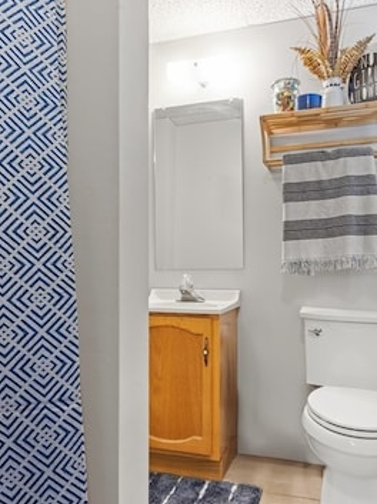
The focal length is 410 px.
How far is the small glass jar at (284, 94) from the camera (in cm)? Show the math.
Edge pixels: (286, 77), (286, 111)
Physical size ~ 18.1 cm
Apparent size = 111 - 77 = 34 px
Depth = focal length * physical size / apparent size = 410 * 18.1 / 34 = 218.3 cm
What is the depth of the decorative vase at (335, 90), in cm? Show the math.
Edge pixels: (334, 77), (334, 107)
Physical size ~ 14.8 cm
Apparent size = 107 - 77 = 30 px
Depth = focal length * physical size / apparent size = 410 * 14.8 / 30 = 202.3 cm
